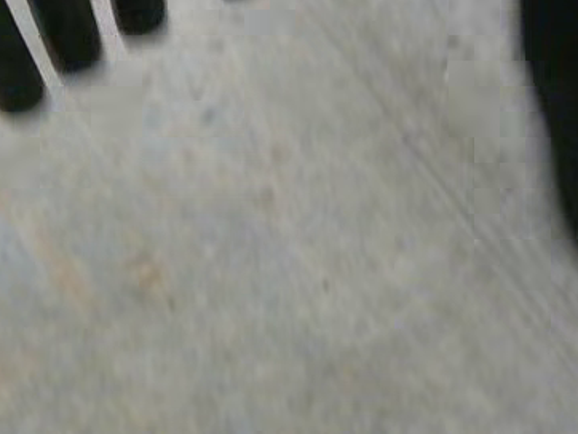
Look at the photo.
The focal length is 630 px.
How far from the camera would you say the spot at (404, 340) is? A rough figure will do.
50 centimetres
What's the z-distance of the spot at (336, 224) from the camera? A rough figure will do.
52 centimetres
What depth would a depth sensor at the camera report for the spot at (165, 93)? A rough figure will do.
53 centimetres
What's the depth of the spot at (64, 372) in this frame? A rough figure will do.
48 centimetres
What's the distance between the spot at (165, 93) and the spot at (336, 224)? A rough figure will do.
18 centimetres
